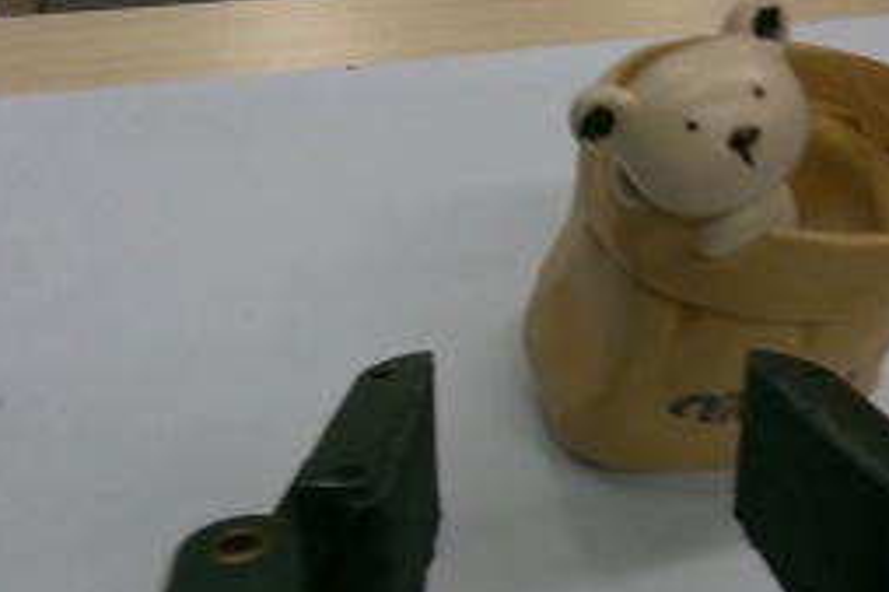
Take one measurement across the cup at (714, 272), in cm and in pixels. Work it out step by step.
Actual span ~ 10.4 cm
Opposite edges: (599, 465), (845, 54)
Span in the image = sqrt((845 - 599)**2 + (465 - 54)**2) = 479 px
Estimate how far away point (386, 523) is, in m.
0.073
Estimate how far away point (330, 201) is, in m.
0.234
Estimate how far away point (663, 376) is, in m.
0.150
